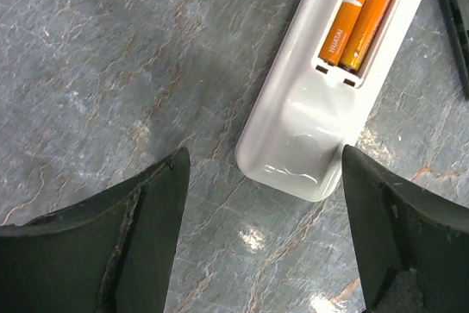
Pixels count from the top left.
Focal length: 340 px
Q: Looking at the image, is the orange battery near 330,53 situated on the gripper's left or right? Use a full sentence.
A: Compared with the jaws, the orange battery near 330,53 is off to the right.
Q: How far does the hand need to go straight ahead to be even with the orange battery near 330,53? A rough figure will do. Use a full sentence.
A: Depth-wise, along the approach, the orange battery near 330,53 lies in front of the fingers by 3 centimeters.
